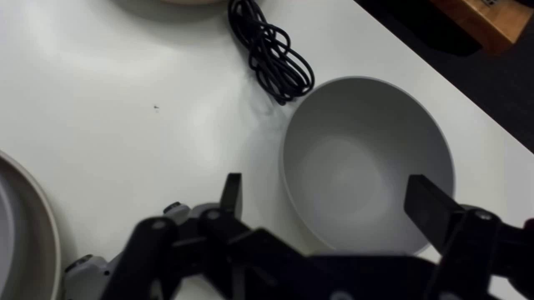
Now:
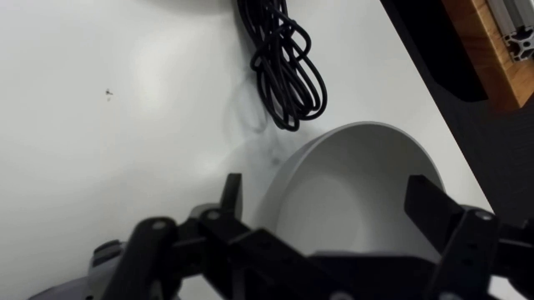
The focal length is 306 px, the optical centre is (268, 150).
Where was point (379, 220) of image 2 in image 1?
[392, 166]
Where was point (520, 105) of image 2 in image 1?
[512, 41]
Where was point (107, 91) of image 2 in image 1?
[154, 106]
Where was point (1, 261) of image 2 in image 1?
[106, 229]
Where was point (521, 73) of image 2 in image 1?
[503, 14]
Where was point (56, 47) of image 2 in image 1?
[118, 86]
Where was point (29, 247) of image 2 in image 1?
[122, 218]
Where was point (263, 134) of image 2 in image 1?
[272, 115]
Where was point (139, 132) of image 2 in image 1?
[180, 130]
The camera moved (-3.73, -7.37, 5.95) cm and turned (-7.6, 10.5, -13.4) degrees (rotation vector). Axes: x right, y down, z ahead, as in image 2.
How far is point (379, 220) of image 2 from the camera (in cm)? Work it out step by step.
Same point in image 1: (392, 166)
Lens distortion: small
Without the rotation = (392, 166) rotated by (7.6, -10.5, 13.4) degrees = (329, 146)
Parallax in y = 146 - 220 = -74 px
Pixels from centre = 146 - 150 = -4 px
Depth = (focal length × move down - pixels from centre × move ahead) / parallax = (306 × (-7.37) - (-4) × 5.95) / (-74) = (-2255.22 - (-23.8)) / (-74) = -2231.42 / (-74) = 30.2 cm
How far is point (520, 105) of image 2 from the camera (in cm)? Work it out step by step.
Same point in image 1: (512, 41)
Lens distortion: small
Without the rotation = (512, 41) rotated by (7.6, -10.5, 13.4) degrees = (460, 60)
Parallax in x = 460 - 520 = -60 px
Pixels from centre = 460 - 268 = 192 px
Depth = (focal length × move right - pixels from centre × move ahead) / parallax = (306 × (-3.73) - 192 × 5.95) / (-60) = (-1141.38 - 1142.4) / (-60) = -2283.78 / (-60) = 38.1 cm
